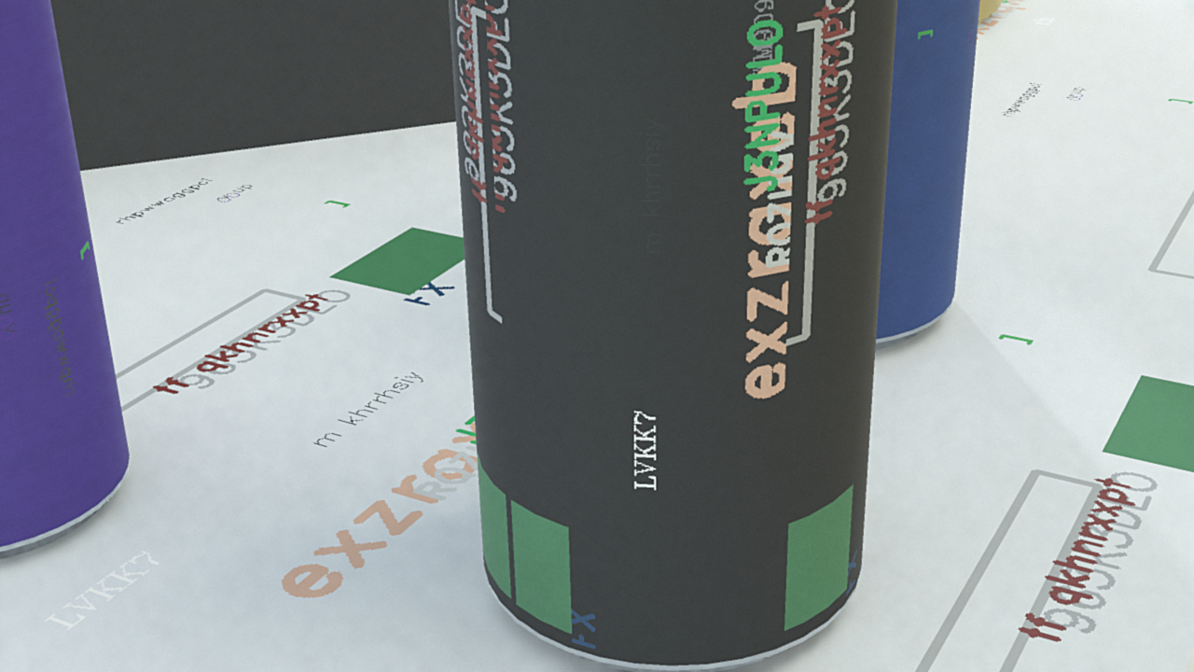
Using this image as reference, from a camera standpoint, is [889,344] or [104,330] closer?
[104,330]

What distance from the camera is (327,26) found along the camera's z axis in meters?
0.48

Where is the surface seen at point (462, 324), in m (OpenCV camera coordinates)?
(-0.032, -0.003, 0.375)

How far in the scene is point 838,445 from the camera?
0.25 metres

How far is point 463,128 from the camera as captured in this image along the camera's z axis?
0.23 metres

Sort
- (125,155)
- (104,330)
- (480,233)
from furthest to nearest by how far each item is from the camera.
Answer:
(125,155) > (104,330) > (480,233)

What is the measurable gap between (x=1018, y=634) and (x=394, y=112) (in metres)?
0.29

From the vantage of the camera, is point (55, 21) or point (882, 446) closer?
point (882, 446)

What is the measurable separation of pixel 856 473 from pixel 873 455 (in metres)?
0.06

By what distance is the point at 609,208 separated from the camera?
219mm

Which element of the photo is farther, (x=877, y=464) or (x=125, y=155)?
(x=125, y=155)

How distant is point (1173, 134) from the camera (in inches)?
19.01

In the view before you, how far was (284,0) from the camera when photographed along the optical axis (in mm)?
474

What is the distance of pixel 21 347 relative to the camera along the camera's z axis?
0.900ft

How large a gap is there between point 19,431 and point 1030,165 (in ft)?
0.98

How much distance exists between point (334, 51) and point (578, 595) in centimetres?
27.8

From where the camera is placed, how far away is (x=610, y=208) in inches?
8.60

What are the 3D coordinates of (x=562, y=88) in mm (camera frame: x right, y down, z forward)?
(-5, -33, 214)

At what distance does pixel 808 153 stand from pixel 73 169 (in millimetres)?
136

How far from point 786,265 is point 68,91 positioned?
0.31 m

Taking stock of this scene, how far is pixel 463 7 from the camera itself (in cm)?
22.4

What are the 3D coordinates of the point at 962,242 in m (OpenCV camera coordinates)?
(0.094, -0.024, 0.413)

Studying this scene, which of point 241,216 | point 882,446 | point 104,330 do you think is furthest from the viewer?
point 241,216
